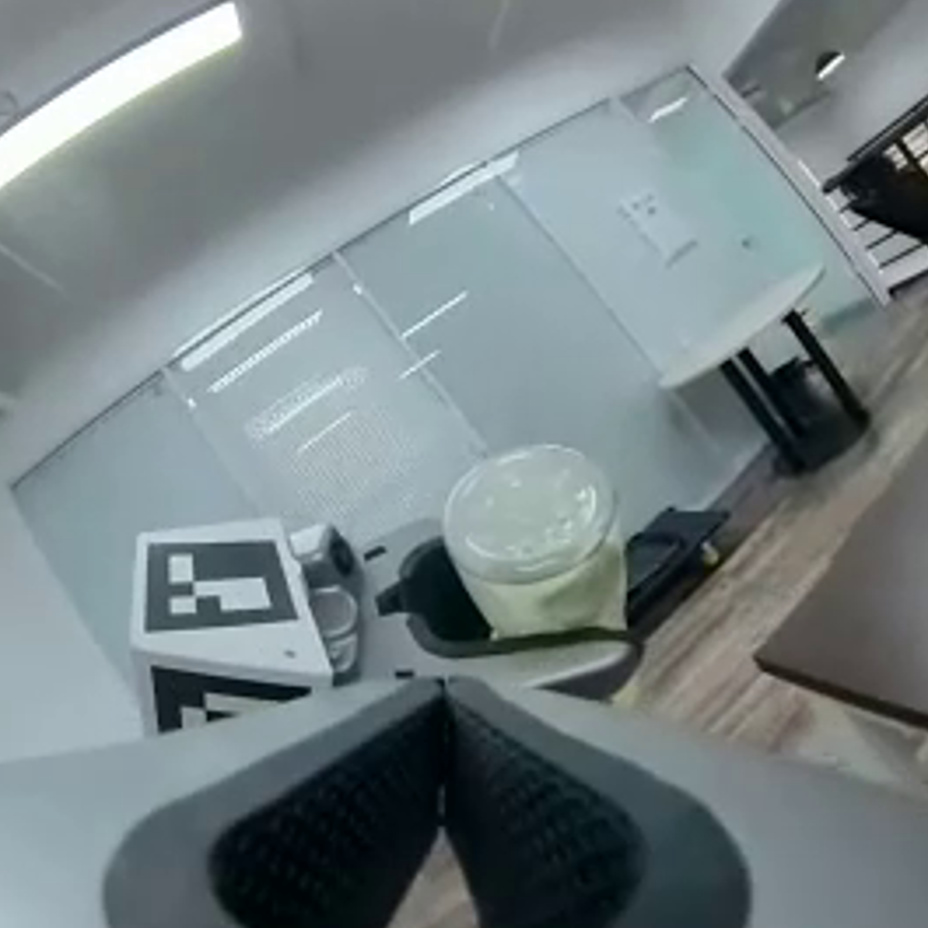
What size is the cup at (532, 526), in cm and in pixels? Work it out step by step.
Real span ≈ 7.4 cm
Opposite edges: (524, 446), (544, 634)
Apparent span = √((544 − 524)² + (634 − 446)²) = 189 px
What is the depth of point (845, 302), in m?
3.455
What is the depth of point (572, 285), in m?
3.014
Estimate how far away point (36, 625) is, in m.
2.333
